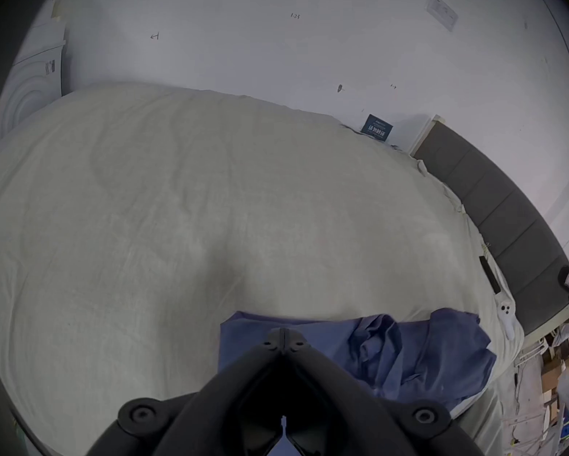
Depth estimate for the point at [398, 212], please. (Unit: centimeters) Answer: 46.6 centimeters
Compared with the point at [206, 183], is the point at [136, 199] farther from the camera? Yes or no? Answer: No
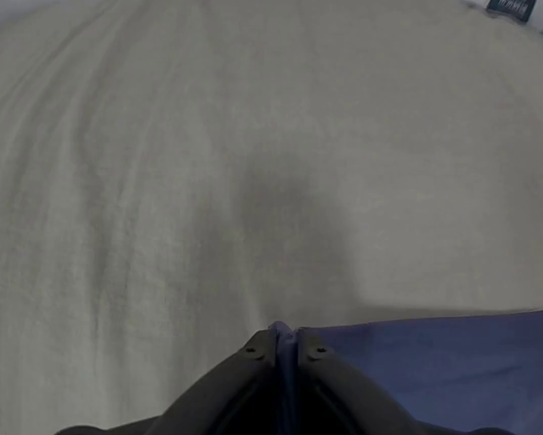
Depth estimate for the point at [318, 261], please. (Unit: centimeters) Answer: 16.6 centimeters
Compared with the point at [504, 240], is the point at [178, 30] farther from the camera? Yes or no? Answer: Yes
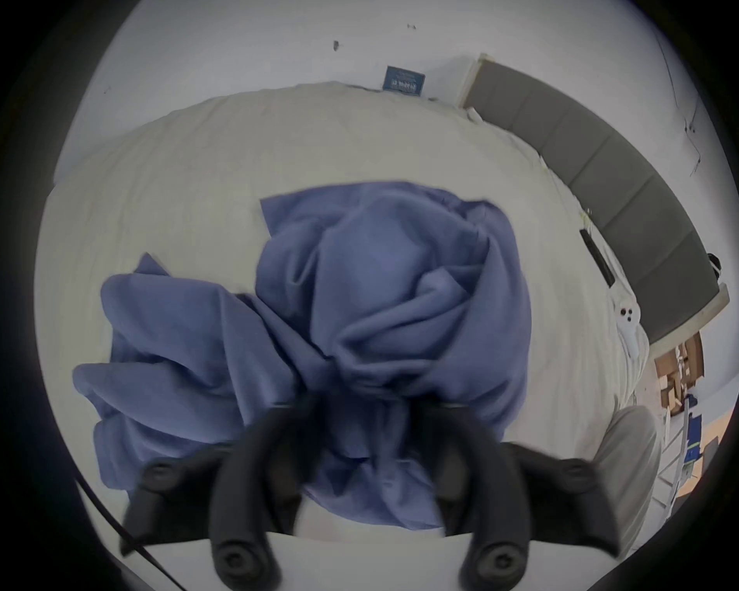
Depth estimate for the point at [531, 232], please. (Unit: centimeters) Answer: 26.7 centimeters
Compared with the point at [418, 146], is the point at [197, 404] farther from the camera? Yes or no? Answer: No
